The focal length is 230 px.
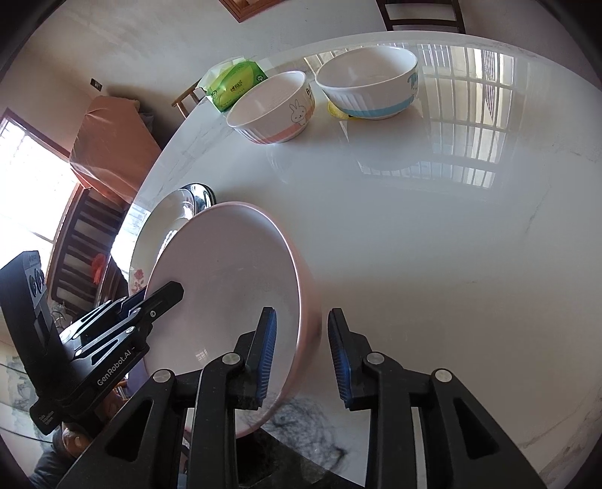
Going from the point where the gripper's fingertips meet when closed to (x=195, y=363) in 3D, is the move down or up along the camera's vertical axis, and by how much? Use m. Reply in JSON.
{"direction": "down", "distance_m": 0.047}

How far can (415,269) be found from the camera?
14.8 centimetres

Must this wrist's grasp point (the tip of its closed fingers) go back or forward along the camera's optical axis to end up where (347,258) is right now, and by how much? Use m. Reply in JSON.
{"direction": "forward", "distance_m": 0.046}

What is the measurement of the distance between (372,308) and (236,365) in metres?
0.110

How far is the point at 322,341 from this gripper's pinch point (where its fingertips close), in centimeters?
4.4

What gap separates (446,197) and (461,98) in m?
0.150

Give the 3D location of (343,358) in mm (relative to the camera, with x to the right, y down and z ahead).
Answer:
(16, 38, 78)

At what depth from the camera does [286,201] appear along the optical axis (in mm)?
226

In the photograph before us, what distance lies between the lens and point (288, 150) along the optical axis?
254mm

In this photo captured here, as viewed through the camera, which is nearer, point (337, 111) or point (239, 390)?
point (239, 390)

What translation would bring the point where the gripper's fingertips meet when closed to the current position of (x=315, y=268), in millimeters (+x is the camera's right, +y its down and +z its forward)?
(11, -26, 56)

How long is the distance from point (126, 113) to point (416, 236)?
2.335 meters

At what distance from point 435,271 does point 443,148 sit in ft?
0.383

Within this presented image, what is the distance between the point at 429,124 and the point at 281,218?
0.181 m

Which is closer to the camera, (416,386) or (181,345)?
(416,386)

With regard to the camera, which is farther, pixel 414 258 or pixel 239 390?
pixel 414 258

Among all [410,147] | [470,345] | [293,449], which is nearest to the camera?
[470,345]

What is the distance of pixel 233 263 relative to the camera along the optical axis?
0.167 m

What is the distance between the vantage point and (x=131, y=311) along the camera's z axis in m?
0.136

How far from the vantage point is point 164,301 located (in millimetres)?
153

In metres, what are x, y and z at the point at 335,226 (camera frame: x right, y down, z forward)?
(0.029, -0.024, 0.190)

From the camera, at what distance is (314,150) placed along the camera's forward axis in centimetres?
23.3

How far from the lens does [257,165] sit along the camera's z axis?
0.270 m

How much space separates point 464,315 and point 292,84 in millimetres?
306

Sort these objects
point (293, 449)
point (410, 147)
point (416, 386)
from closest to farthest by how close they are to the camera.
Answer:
point (416, 386), point (293, 449), point (410, 147)

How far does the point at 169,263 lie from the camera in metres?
0.165

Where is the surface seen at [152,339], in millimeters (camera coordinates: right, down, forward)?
(-119, 68, 150)
